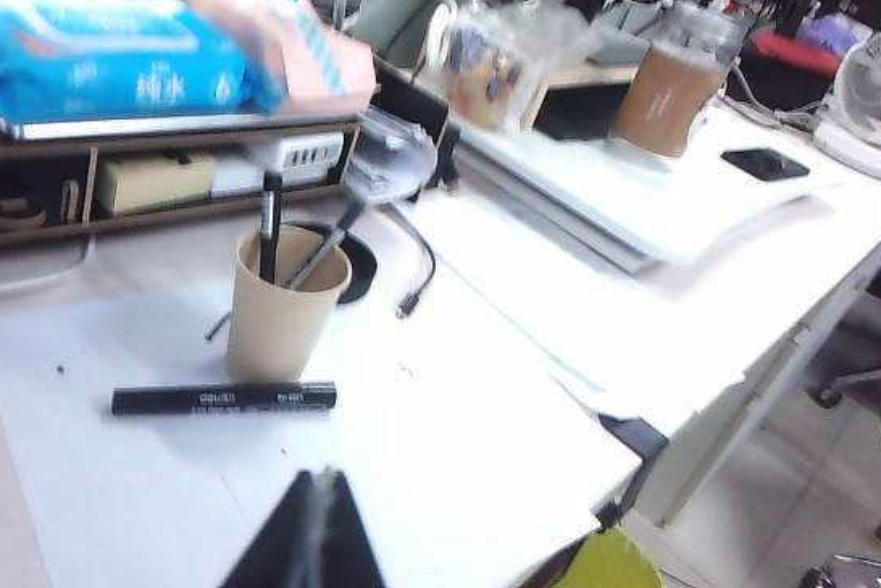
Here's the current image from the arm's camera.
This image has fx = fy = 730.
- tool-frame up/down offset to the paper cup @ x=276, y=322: down: 200 mm
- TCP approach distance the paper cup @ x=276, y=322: 288 mm
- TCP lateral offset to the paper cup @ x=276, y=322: left: 66 mm
